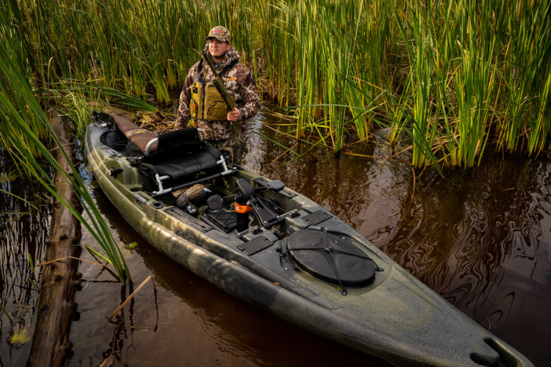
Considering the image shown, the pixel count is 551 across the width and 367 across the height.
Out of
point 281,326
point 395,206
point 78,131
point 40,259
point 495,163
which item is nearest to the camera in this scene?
point 281,326

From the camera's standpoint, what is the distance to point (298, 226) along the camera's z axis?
10.3 ft

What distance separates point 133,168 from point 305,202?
6.32 ft

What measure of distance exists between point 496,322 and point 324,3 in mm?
3629

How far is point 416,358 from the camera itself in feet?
7.15

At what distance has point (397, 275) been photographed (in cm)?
269

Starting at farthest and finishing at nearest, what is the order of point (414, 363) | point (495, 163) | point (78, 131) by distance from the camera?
point (78, 131) → point (495, 163) → point (414, 363)

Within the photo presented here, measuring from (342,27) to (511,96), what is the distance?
95.7 inches

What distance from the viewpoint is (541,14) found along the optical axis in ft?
12.8

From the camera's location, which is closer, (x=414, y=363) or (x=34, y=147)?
(x=414, y=363)

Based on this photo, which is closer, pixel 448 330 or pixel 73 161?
pixel 448 330

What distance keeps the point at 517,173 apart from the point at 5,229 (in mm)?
6089

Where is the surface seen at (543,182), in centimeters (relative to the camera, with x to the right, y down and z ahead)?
(333, -1, 451)

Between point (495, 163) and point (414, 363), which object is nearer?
point (414, 363)

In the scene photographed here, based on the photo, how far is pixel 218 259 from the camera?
2.92 metres

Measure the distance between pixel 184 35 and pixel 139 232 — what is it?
4.77 meters

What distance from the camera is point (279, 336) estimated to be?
8.93 feet

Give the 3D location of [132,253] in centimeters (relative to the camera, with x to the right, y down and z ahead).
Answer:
(-143, 70, 364)

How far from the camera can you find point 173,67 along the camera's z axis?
7.89 meters

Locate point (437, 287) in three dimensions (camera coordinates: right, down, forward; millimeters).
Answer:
(1357, 872, 3045)

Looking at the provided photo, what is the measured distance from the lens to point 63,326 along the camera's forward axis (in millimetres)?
2531

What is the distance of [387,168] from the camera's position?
17.0ft

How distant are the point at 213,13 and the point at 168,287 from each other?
5.49m
